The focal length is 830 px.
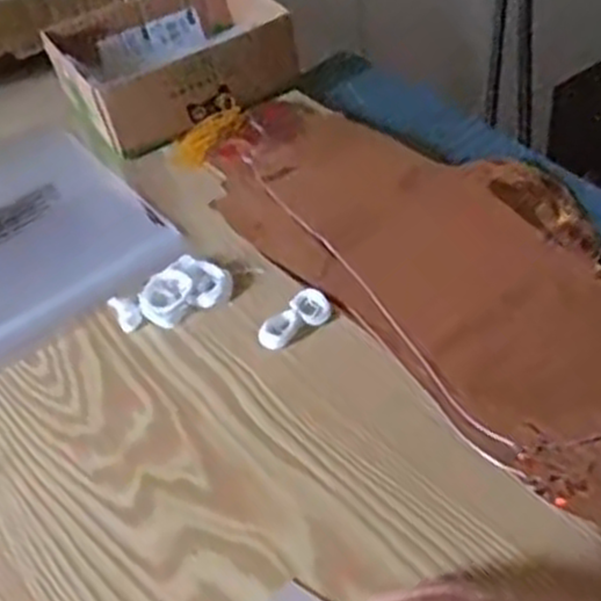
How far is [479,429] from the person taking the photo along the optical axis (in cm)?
48.9

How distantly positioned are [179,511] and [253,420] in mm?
70

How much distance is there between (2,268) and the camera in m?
0.658

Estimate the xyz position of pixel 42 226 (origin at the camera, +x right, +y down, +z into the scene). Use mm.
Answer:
(-203, -59, 684)

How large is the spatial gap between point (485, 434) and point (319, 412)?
0.103 meters

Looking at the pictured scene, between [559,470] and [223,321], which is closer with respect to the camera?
[559,470]

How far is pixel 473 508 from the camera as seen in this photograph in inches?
18.17

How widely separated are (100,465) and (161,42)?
1.460 ft

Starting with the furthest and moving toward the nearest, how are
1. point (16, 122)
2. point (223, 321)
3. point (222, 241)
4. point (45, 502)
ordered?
point (16, 122) > point (222, 241) > point (223, 321) > point (45, 502)

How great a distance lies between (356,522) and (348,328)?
137mm

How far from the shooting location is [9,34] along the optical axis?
805 millimetres

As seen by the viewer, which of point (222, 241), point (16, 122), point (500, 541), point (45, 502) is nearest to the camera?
point (500, 541)

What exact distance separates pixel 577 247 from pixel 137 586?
375 mm

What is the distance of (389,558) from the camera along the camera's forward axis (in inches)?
17.61

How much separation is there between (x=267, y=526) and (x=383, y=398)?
106mm

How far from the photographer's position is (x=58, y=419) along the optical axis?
1.775 ft

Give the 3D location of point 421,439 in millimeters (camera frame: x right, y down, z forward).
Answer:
(72, 83, 496)

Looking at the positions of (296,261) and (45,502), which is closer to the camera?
(45,502)

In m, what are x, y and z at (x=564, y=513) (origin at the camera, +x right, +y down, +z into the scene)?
(0.145, 0.117, 0.451)

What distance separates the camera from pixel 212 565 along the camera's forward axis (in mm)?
459

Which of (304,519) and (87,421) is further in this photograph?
(87,421)

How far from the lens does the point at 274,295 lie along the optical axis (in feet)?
1.922

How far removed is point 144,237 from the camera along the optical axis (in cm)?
64.9
